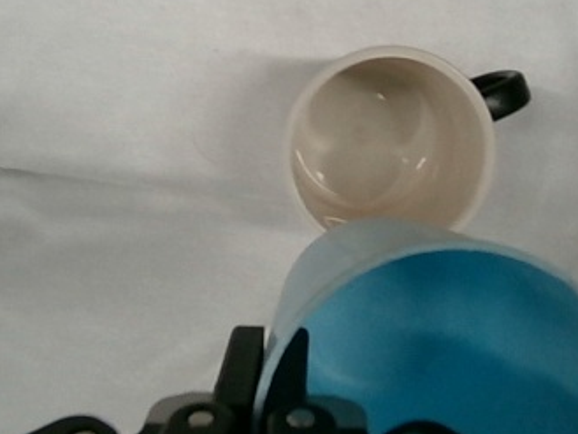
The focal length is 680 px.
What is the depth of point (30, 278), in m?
0.377
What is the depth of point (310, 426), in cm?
11.6
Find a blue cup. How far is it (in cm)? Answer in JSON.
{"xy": [454, 368], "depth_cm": 19.5}
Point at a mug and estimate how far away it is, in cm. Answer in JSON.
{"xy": [390, 141], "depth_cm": 38.0}
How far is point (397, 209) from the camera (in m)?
0.380
